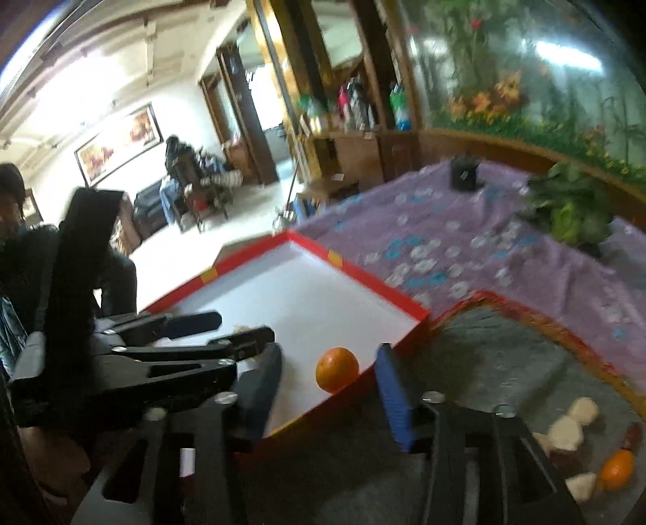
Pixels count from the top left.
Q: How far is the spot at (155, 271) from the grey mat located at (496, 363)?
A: ~9.7ft
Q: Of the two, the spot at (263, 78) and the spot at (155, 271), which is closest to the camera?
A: The spot at (155, 271)
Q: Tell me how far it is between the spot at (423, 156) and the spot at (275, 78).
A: ~5.0ft
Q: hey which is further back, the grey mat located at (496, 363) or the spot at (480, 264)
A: The spot at (480, 264)
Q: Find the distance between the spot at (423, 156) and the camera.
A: ~4.1ft
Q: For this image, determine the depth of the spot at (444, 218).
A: ~1.1ft
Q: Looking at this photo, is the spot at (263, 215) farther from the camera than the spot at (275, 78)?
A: Yes
